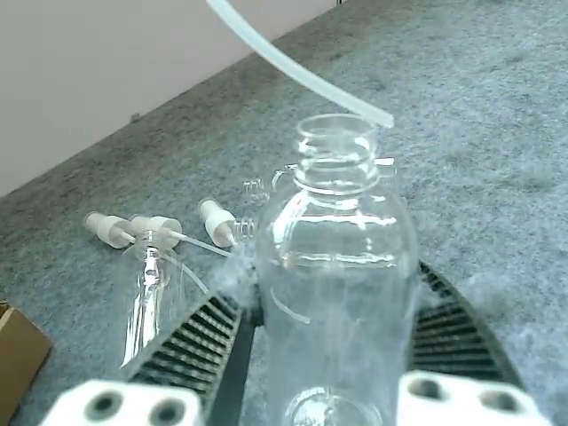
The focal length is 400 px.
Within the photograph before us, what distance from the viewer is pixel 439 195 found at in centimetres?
28.1

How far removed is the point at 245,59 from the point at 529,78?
34.1 cm

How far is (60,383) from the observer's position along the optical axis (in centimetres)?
23.6

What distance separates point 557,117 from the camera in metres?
0.315

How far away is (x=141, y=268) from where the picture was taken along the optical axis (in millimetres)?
292

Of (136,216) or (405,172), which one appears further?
(136,216)

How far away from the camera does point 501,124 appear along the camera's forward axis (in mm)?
323

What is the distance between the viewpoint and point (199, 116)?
451 millimetres

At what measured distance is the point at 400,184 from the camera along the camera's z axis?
11.75 inches

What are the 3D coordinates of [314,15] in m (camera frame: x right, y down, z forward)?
(0.047, -0.301, 0.615)

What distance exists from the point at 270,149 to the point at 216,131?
3.08 inches

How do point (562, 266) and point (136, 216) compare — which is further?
point (136, 216)

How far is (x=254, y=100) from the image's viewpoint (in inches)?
17.79

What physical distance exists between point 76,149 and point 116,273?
0.735 ft

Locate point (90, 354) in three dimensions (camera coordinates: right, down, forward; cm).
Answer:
(-11.9, 8.7, 24.7)

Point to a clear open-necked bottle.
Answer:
[337, 257]

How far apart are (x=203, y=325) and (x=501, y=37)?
475mm

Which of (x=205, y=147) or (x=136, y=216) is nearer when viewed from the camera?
(x=136, y=216)
